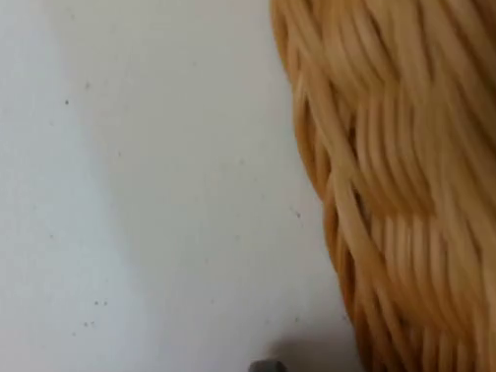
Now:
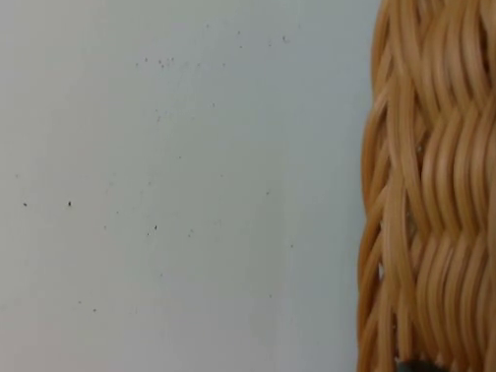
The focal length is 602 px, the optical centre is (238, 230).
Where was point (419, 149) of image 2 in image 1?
moved
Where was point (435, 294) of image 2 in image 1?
moved
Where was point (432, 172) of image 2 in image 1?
moved
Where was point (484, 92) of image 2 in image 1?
moved
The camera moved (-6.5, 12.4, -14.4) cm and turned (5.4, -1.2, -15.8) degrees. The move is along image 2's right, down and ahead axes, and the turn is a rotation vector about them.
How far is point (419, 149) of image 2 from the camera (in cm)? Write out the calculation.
Match in image 1: it moved, so can't triangulate
Estimated depth ~ 12.6 cm
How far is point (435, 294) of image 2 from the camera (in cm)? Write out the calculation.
Match in image 1: it moved, so can't triangulate
Estimated depth ~ 11.5 cm
